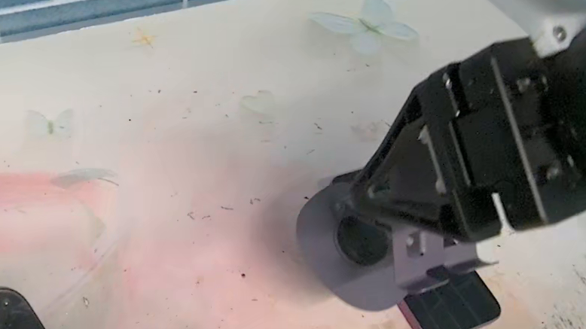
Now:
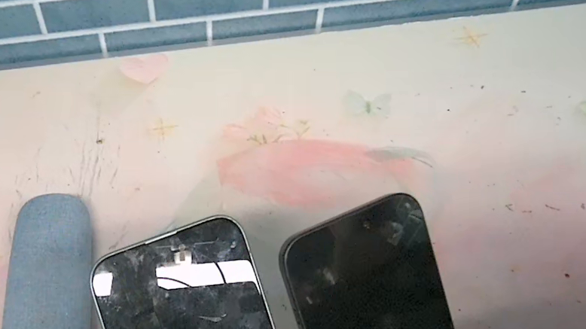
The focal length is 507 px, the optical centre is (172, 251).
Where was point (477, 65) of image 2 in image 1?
[154, 67]
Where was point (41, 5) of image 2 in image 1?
out of view
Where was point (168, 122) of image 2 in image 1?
out of view
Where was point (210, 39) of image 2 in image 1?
out of view
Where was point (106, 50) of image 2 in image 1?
out of view
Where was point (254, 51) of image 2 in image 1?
out of view
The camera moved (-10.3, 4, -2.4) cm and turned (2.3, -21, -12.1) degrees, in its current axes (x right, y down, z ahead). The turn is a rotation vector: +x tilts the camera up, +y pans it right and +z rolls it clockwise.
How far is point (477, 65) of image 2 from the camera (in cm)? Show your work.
Same point in image 1: (154, 67)
Lens distortion: small, but non-square pixels can throw off triangulation
Depth by eye ≈ 49.4 cm
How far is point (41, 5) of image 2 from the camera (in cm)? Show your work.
Same point in image 1: out of view, so can't triangulate
Depth by eye ≈ 55.6 cm
